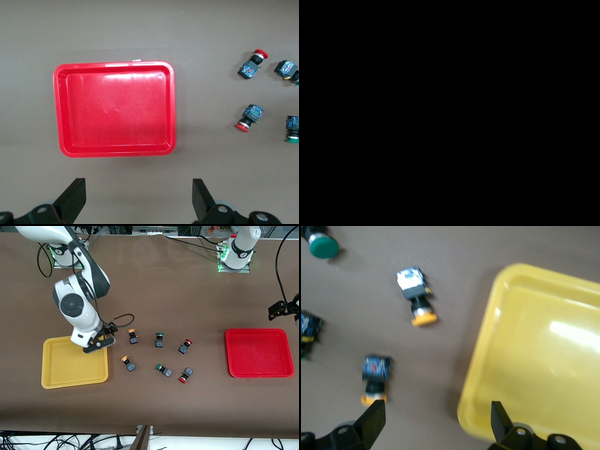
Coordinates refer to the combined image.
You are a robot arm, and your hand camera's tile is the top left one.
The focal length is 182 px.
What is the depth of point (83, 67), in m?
0.480
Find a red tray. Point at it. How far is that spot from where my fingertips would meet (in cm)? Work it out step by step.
Where the fingertips would meet: pixel (139, 182), depth ≈ 16.4 cm
Red tray: pixel (61, 111), depth ≈ 50.2 cm
Forward = object depth - fingertip depth = 50.2 - 16.4 = 33.8 cm
Right of the fingertips ≈ -23.9 cm
Down from the fingertips ≈ -6.9 cm
Straight-line distance = sqrt(forward^2 + right^2 + down^2) = sqrt(33.8^2 + (-23.9)^2 + (-6.9)^2) = 42.0 cm
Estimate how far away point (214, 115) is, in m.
0.530
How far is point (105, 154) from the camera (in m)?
0.512
